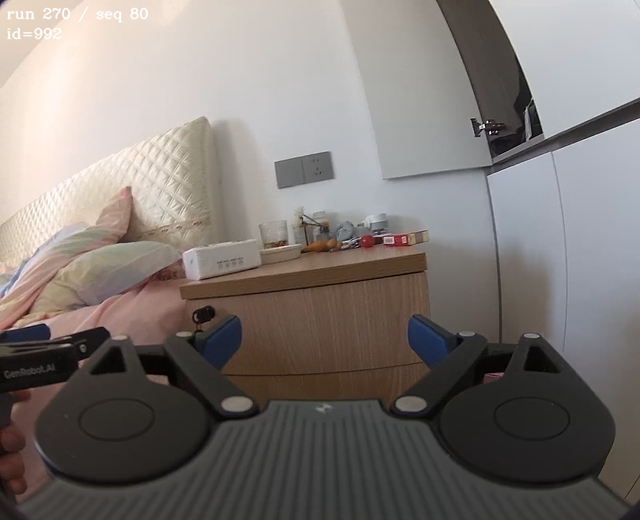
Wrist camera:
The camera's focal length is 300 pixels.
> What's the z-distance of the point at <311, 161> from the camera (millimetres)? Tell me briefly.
Close to 863 mm.
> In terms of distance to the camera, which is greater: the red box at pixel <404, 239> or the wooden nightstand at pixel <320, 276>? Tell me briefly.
It's the red box.
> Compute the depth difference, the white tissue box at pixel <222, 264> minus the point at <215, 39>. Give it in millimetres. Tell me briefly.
Looks like -339 mm.
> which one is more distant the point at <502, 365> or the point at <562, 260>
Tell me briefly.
It would be the point at <562, 260>.
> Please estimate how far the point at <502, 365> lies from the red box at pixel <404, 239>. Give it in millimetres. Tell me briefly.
I'd say 463 mm.
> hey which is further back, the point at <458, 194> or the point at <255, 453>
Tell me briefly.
The point at <458, 194>, by depth.
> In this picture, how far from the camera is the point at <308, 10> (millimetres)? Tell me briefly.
It's 814 mm away.
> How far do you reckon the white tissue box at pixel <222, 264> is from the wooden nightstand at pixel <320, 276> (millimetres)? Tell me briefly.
~209 mm
